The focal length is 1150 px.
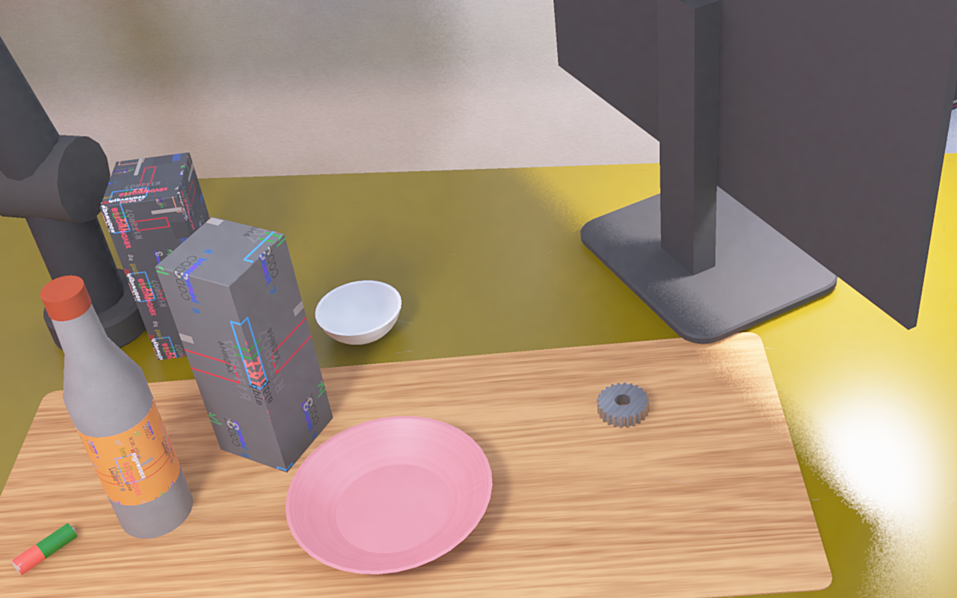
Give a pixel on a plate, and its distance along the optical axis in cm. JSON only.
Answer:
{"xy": [389, 495], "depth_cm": 91.7}

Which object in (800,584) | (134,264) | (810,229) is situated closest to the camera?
(800,584)

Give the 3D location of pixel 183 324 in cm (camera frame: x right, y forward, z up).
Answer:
(-22.9, 89.2, -1.9)

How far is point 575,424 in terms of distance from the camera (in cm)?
96.1

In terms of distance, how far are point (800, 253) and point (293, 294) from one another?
492 millimetres

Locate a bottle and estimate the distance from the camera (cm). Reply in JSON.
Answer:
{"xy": [117, 418], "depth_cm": 83.7}

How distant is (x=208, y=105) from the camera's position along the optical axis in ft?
4.730

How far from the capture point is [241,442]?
37.79 inches

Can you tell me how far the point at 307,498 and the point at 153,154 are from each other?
0.744m

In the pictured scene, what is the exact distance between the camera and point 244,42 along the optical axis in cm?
138.0

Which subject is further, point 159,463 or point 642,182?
point 642,182

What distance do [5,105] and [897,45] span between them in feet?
2.273

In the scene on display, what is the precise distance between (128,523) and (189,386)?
177 millimetres

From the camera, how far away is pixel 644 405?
3.127ft

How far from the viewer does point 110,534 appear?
3.030 feet

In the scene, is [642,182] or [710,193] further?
[642,182]

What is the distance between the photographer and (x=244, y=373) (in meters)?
0.892

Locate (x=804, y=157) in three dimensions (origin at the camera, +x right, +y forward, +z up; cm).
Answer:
(25.6, 89.9, 11.1)

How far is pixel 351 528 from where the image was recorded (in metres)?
0.894
